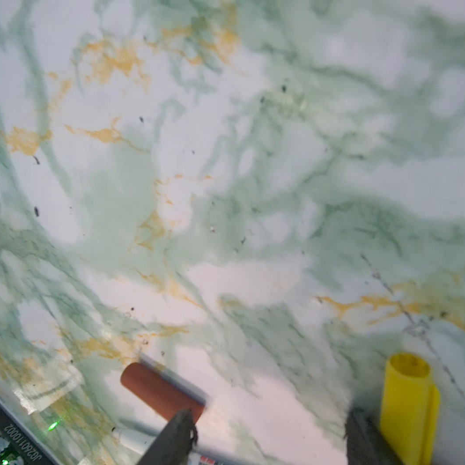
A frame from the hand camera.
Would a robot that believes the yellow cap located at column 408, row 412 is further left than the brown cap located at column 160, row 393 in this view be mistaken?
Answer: Yes
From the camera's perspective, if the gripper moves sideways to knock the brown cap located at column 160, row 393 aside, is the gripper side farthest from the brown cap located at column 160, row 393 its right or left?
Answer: Right
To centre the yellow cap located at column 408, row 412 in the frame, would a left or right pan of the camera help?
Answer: Right
